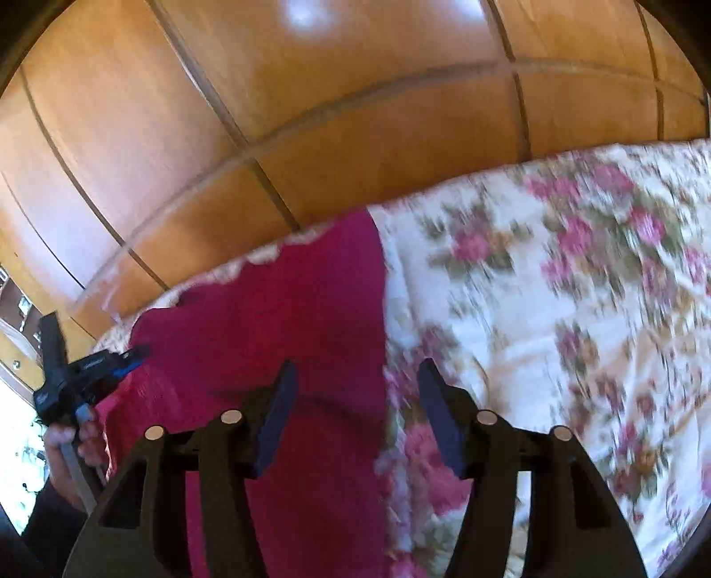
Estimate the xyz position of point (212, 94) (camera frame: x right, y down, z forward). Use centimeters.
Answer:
(-21.0, -29.9, 27.3)

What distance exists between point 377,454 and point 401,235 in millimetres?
201

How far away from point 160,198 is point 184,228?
81 mm

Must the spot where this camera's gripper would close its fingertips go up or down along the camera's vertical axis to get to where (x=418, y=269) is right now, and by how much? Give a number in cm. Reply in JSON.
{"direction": "up", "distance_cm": 6.2}

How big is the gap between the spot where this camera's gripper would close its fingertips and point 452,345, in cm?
8.1

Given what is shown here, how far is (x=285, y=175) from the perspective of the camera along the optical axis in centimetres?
38.6

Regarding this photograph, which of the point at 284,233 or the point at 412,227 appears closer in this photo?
the point at 412,227

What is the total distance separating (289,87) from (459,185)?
26.2 cm

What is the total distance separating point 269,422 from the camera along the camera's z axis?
3.10 inches

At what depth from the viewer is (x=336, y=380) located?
0.18 meters

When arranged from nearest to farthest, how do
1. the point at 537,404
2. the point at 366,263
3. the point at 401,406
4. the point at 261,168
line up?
the point at 537,404 → the point at 401,406 → the point at 366,263 → the point at 261,168

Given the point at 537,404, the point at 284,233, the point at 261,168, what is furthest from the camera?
the point at 284,233

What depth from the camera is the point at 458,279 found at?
0.21m

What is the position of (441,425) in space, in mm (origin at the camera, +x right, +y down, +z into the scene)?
(29, 43, 83)

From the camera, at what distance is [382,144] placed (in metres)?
0.35

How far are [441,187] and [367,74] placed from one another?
0.19 metres

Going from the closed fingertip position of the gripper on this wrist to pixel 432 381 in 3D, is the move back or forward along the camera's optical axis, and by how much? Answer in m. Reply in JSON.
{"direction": "back", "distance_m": 0.031}

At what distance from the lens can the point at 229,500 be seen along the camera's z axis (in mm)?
44

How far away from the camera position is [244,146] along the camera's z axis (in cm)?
34.5

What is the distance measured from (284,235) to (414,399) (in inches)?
15.18

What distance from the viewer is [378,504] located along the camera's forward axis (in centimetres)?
12.7

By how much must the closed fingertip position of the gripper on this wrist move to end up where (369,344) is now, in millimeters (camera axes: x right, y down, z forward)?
(8, -4, 67)

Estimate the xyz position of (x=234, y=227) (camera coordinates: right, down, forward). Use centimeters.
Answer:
(-22.1, -13.0, 45.3)

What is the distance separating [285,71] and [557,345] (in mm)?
424

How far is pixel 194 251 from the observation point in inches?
19.26

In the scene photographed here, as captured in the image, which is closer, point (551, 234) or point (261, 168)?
point (551, 234)
